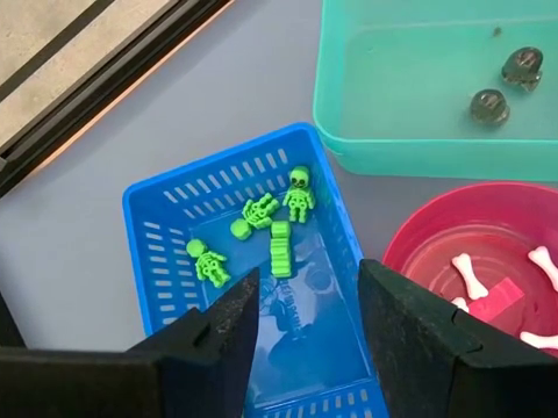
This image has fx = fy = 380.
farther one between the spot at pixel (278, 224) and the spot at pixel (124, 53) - The spot at pixel (124, 53)
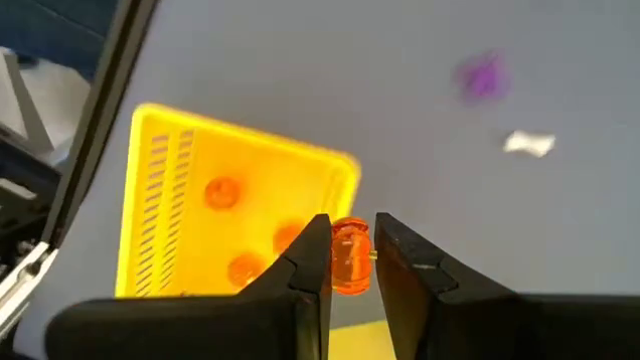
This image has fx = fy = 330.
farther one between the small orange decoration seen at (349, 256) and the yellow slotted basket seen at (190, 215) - The yellow slotted basket
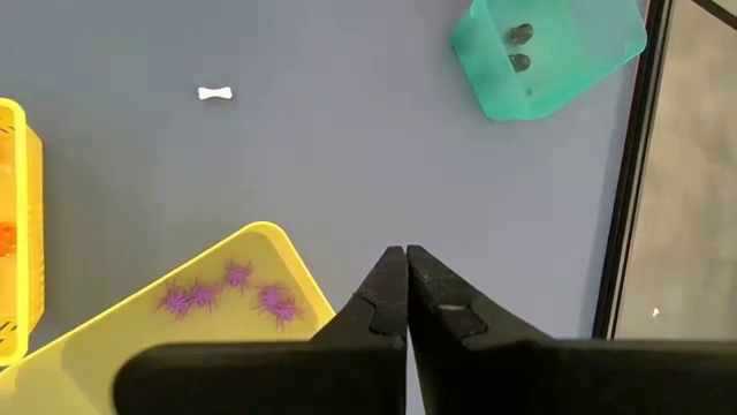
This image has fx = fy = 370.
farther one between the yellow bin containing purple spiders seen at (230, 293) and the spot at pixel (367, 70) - The spot at pixel (367, 70)
